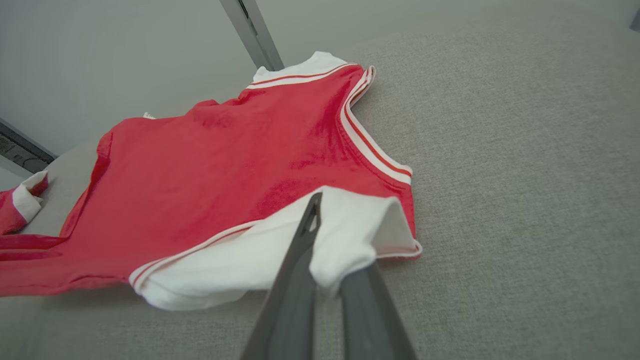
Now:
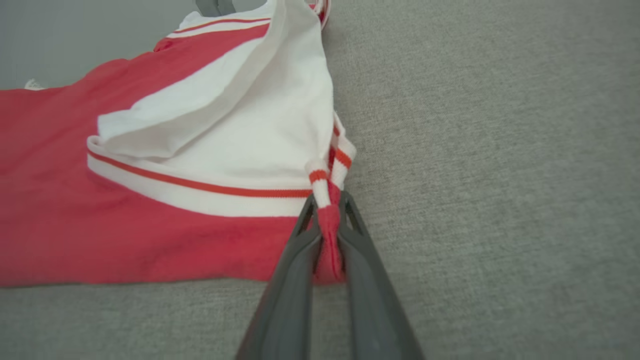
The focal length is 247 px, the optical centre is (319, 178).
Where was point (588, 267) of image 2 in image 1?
[521, 227]
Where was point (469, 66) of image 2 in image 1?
[461, 111]
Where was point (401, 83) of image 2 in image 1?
[415, 123]
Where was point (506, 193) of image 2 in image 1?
[477, 190]
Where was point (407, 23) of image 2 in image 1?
[420, 79]
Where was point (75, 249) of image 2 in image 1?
[220, 228]
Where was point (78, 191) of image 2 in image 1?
[212, 195]
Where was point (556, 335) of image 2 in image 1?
[501, 261]
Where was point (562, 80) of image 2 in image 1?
[521, 120]
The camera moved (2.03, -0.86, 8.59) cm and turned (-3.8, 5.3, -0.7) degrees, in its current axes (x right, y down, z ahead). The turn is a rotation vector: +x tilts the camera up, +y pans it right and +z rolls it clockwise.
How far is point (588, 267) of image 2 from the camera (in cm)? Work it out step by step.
Match in image 1: (521, 227)
Lens distortion: too large to triangulate
Depth: about 8.1 cm
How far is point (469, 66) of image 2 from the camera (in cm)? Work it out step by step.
Match in image 1: (461, 111)
Lens distortion: small
Without the rotation = (461, 111) rotated by (3.8, -5.3, 0.7) degrees = (435, 98)
Parallax in x = 435 - 469 = -34 px
Pixels from centre = 435 - 319 = 116 px
Depth = (focal length * move right - pixels from centre * move ahead) / parallax = (247 * 2.03 - 116 * 8.59) / (-34) = (501.41 - 996.44) / (-34) = -495.03 / (-34) = 14.6 cm
